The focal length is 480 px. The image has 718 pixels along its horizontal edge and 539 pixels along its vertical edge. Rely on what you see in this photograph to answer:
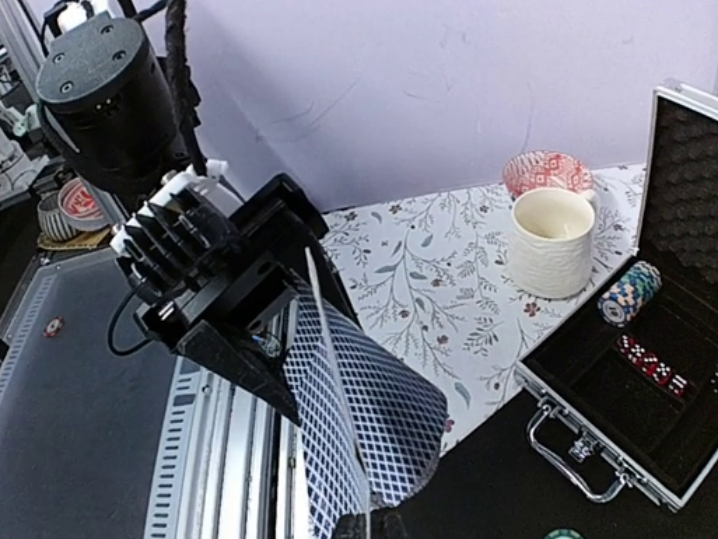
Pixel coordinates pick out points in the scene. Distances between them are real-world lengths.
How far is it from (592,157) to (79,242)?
0.90m

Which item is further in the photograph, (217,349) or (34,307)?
(34,307)

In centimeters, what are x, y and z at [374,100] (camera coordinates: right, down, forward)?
(2.1, -23.8, 64.2)

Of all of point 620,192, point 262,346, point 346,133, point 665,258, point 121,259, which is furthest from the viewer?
point 346,133

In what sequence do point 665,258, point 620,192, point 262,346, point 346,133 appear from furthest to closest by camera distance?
point 346,133, point 620,192, point 665,258, point 262,346

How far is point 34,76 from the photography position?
0.53 metres

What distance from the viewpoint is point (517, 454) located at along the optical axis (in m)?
0.39

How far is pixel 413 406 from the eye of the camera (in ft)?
0.57

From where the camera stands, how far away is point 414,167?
71.8 cm

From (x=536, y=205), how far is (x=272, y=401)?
1.320 ft

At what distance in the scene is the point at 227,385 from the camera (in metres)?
0.51

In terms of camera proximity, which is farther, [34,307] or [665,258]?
[34,307]

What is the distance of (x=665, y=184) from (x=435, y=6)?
13.96 inches

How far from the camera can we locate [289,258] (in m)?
0.21

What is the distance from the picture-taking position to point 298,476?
0.42m

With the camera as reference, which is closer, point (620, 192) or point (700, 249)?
point (700, 249)

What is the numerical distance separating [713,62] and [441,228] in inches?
20.71

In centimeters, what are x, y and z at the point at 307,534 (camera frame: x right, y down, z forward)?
(-4.6, 23.3, 37.5)

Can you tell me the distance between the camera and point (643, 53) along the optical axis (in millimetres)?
566

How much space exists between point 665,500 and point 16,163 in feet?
4.84

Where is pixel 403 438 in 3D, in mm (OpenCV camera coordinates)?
(16, 61, 164)

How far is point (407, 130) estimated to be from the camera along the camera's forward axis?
2.218 feet

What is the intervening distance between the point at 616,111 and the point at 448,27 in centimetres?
29.7
